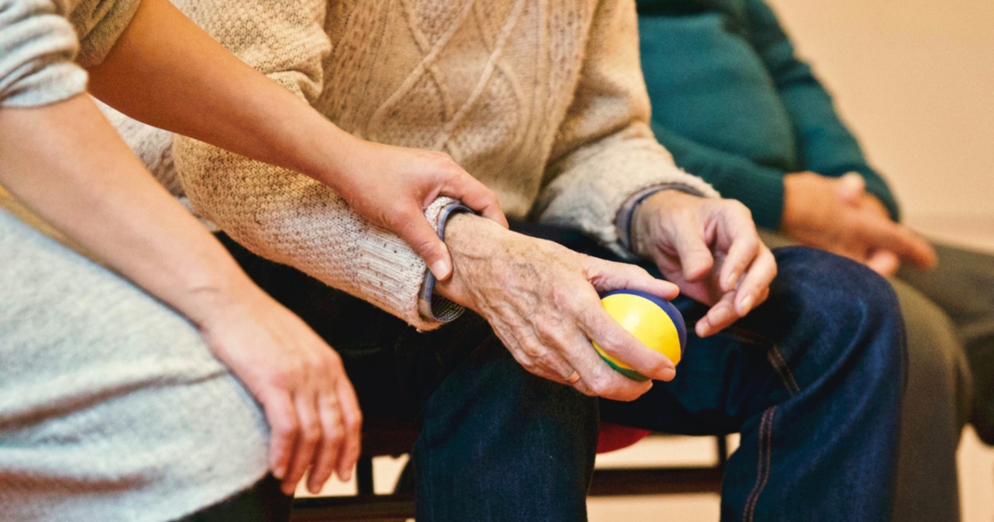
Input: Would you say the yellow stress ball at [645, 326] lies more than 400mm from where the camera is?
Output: yes
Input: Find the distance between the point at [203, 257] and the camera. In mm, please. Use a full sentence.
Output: As far as I can tell, the point at [203, 257] is 571mm from the camera.
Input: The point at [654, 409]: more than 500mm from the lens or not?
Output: yes
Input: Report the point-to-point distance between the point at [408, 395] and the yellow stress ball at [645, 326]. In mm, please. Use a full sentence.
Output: As the crow flies, the point at [408, 395] to the yellow stress ball at [645, 326] is 201mm.
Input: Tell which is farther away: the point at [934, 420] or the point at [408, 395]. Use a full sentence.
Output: Ranking the point at [934, 420] and the point at [408, 395] by depth, the farther comes out as the point at [934, 420].
